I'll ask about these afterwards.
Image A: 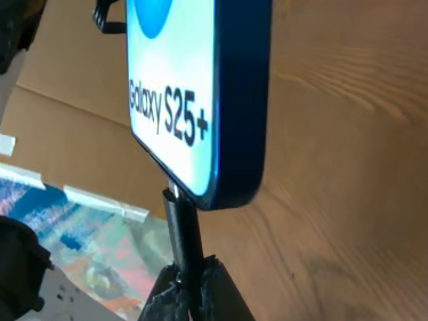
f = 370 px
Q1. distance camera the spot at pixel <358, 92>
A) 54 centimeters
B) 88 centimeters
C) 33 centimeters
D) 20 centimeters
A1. A) 54 centimeters

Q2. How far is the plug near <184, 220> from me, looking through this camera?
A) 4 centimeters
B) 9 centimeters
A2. B) 9 centimeters

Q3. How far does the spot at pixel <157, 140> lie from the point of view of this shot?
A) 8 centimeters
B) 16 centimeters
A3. A) 8 centimeters

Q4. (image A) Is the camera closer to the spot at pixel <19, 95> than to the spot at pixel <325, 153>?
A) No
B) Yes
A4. A) No

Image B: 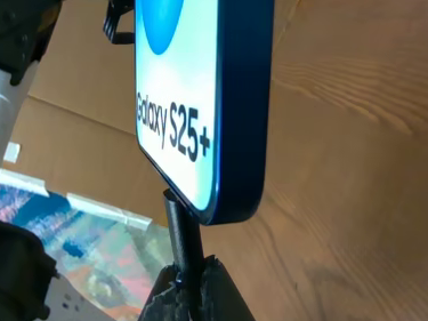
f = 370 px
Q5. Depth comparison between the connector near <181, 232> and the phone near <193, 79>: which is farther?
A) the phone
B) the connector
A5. B) the connector

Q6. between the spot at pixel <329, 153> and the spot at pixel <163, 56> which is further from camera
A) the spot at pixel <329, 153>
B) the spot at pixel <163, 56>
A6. A) the spot at pixel <329, 153>

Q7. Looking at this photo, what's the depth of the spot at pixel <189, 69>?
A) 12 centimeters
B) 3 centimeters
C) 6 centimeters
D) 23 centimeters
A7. C) 6 centimeters

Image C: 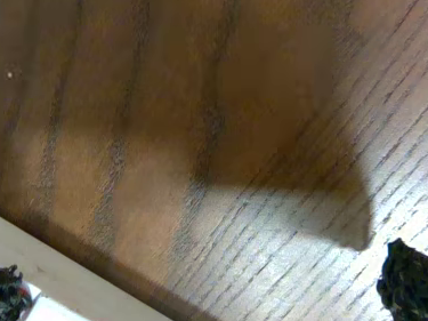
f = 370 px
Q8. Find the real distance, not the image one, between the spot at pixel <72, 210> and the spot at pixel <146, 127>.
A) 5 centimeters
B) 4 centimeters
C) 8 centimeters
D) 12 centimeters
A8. B) 4 centimeters

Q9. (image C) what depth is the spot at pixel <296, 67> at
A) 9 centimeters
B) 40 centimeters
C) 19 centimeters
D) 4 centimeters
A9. A) 9 centimeters

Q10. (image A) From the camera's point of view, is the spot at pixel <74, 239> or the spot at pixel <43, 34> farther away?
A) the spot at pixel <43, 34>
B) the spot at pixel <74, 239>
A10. B) the spot at pixel <74, 239>

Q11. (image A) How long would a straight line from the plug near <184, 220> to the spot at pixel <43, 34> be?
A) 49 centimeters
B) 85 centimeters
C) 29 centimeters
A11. B) 85 centimeters

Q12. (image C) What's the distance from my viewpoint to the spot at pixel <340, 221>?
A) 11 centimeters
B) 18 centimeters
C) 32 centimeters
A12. A) 11 centimeters

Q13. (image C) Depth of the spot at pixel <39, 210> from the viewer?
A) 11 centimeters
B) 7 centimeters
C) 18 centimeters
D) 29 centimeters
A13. A) 11 centimeters

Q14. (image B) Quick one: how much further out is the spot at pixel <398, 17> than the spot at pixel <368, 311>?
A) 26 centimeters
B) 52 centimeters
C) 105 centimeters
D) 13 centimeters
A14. D) 13 centimeters

